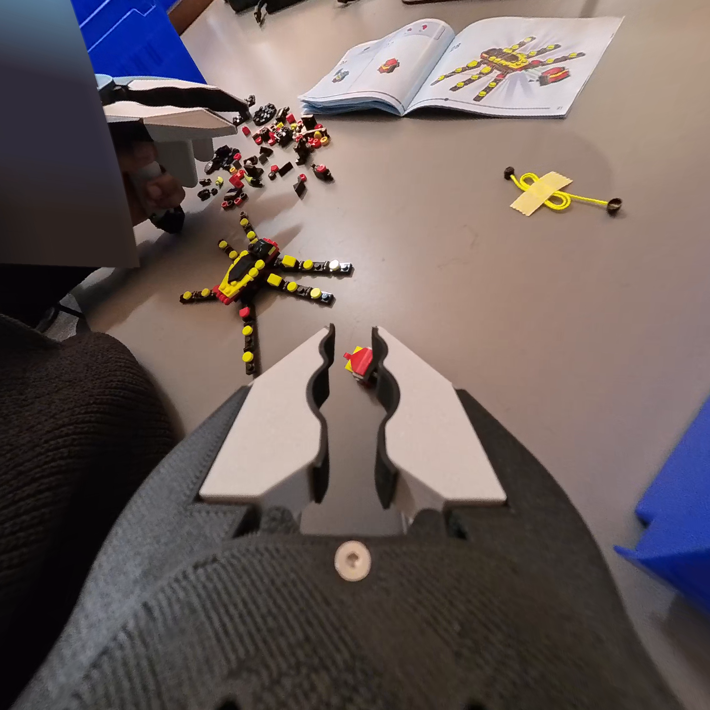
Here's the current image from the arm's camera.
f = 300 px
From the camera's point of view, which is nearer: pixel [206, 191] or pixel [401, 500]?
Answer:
pixel [401, 500]
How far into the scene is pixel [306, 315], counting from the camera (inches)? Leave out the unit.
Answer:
8.9
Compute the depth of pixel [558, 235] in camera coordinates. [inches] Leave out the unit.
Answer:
7.0
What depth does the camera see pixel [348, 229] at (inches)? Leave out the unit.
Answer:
9.6
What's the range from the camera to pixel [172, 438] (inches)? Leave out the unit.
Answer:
8.9
